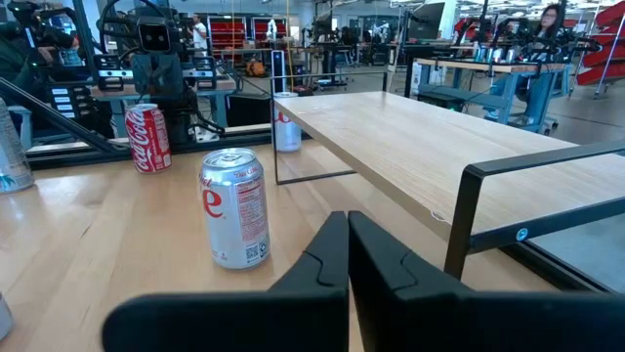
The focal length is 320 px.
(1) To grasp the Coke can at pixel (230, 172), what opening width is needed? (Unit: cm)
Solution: 6.2 cm
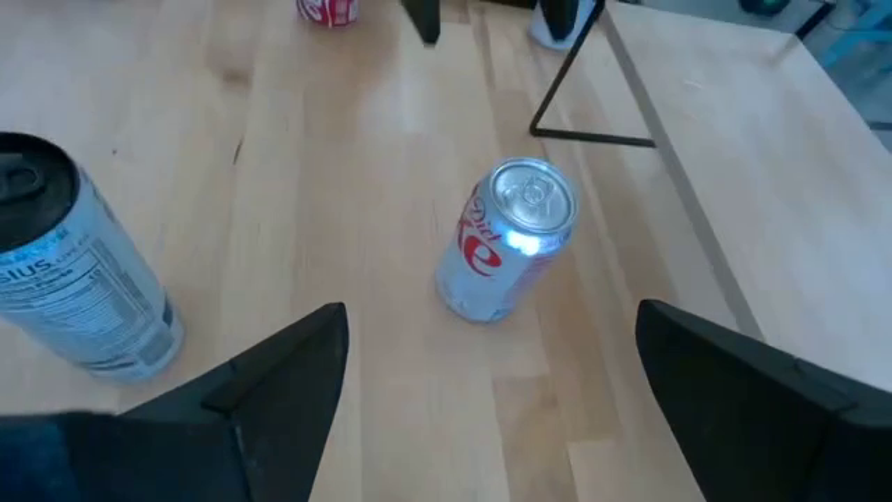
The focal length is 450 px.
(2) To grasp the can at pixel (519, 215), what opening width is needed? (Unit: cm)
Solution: 6.1 cm
